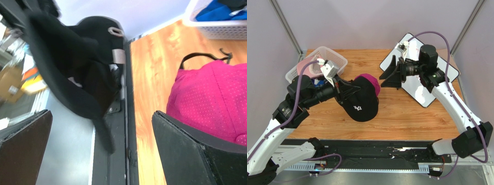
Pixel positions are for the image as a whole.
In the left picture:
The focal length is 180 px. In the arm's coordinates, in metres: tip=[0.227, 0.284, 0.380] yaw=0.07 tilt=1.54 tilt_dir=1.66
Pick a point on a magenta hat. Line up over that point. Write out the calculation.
Magenta hat: pixel (233, 101)
Where the gripper would land: (191, 183)
Error right in the picture ≈ 0.107 m
Error up in the picture ≈ 0.042 m
Picture right, in the arm's axes = (cos(yaw), sin(yaw)) = (cos(0.07), sin(0.07)) = (0.998, 0.070)
Picture up, in the arm's axes = (-sin(yaw), cos(yaw)) = (-0.070, 0.998)
Move = error right × picture right + error up × picture up = 0.107 × (0.998, 0.070) + 0.042 × (-0.070, 0.998) = (0.104, 0.049) m
New position = tip + move = (0.227, 0.284) + (0.104, 0.049) = (0.331, 0.333) m
Length of the move = √(0.104² + 0.049²) = 0.115 m
Lined up before moving (within 0.02 m)? 0.115 ≥ 0.02, so no
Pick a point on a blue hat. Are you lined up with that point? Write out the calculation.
Blue hat: pixel (245, 13)
Where the gripper would land: (191, 183)
Error right in the picture ≈ 0.219 m
Error up in the picture ≈ 0.280 m
Picture right, in the arm's axes = (cos(yaw), sin(yaw)) = (cos(0.07), sin(0.07)) = (0.998, 0.070)
Picture up, in the arm's axes = (-sin(yaw), cos(yaw)) = (-0.070, 0.998)
Move = error right × picture right + error up × picture up = 0.219 × (0.998, 0.070) + 0.280 × (-0.070, 0.998) = (0.199, 0.295) m
New position = tip + move = (0.227, 0.284) + (0.199, 0.295) = (0.426, 0.579) m
Length of the move = √(0.199² + 0.295²) = 0.356 m
Lined up (within 0.02 m)? 0.356 ≥ 0.02, so no
